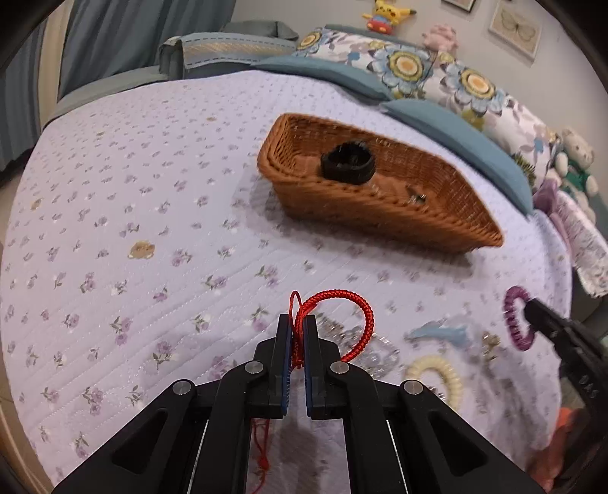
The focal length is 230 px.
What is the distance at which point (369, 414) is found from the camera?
0.050 metres

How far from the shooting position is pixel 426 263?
8.99 inches

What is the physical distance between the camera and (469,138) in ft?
1.758

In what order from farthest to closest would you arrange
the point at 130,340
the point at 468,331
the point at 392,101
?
the point at 392,101
the point at 468,331
the point at 130,340

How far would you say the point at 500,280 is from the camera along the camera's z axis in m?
0.239

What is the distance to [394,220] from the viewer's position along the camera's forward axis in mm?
196

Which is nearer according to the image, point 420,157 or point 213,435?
point 213,435

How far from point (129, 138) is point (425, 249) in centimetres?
45.5

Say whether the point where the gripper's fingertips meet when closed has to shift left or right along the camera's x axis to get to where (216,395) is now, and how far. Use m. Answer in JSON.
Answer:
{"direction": "left", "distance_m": 0.024}

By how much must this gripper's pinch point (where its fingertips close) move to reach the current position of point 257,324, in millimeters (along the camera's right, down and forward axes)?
(-26, 6, 13)

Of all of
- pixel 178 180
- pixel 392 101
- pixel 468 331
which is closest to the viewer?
pixel 468 331

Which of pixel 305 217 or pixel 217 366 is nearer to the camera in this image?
pixel 217 366

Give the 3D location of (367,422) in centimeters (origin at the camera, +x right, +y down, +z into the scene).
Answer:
(1.7, 4.1, 4.8)

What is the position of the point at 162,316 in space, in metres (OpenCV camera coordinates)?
(-0.086, 0.035, 0.127)

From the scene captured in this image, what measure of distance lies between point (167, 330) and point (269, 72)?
109.6cm

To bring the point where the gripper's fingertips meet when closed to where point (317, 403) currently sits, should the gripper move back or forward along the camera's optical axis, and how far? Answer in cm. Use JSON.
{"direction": "back", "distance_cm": 7.2}

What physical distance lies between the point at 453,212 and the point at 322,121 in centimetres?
22.7

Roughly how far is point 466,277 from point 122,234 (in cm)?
35.8

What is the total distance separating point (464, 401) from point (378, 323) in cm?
10.4

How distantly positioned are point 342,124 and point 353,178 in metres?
0.119

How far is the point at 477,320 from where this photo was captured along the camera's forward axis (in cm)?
18.7

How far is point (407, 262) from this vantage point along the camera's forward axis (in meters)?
0.222

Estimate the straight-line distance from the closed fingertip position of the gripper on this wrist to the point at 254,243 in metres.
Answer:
0.083

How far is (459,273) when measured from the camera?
229 mm

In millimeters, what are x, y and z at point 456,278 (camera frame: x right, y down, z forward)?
(176, 20, 222)

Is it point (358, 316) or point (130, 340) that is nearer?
point (130, 340)

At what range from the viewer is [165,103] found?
40.2 centimetres
